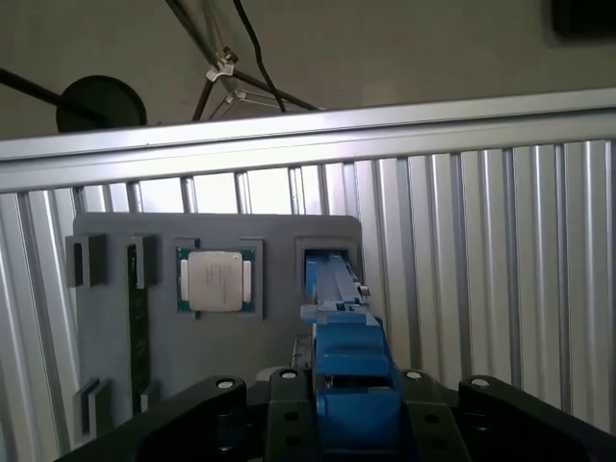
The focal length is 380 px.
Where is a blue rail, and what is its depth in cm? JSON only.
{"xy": [353, 368], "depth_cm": 9.6}
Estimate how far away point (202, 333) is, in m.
0.278
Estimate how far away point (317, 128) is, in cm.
27.5
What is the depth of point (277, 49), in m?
1.067
